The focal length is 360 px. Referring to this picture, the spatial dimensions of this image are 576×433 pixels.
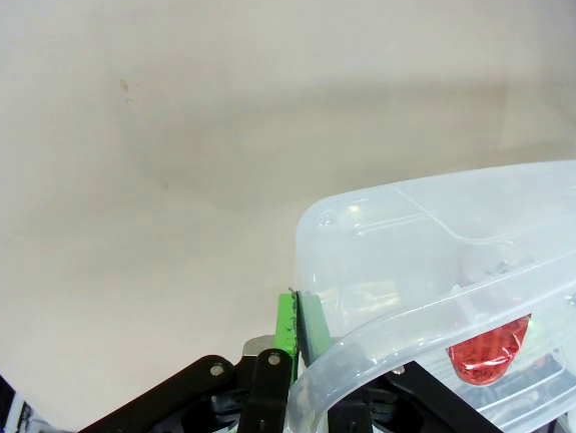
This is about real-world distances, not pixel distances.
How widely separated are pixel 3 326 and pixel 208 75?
0.366 metres

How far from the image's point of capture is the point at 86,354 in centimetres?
36.0

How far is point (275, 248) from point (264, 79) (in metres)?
0.157

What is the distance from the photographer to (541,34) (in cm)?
29.5

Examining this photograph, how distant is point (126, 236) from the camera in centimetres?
30.7

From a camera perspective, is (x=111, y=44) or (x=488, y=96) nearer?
(x=111, y=44)

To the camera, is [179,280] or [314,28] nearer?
[314,28]

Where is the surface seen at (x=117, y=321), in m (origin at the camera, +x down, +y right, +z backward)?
(0.111, -0.182, -0.347)

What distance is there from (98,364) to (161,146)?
0.280 m

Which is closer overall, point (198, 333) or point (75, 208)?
point (75, 208)

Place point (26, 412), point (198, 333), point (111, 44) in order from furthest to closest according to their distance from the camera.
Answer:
point (26, 412)
point (198, 333)
point (111, 44)

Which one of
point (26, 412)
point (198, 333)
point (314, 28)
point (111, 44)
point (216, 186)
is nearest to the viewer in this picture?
point (111, 44)

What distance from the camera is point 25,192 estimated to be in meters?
0.266

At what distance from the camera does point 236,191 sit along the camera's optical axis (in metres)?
0.312

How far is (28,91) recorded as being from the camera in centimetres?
23.0

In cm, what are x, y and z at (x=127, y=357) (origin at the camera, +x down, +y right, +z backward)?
(16.3, -18.7, -37.4)

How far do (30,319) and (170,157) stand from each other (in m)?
0.254

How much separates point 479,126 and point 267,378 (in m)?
0.343

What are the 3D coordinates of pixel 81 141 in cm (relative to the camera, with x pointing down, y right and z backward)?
(-6.3, -16.9, -26.1)

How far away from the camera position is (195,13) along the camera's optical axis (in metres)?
0.238

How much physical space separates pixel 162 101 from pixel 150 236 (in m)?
0.121

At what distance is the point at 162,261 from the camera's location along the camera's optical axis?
1.071 ft

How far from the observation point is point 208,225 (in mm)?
321
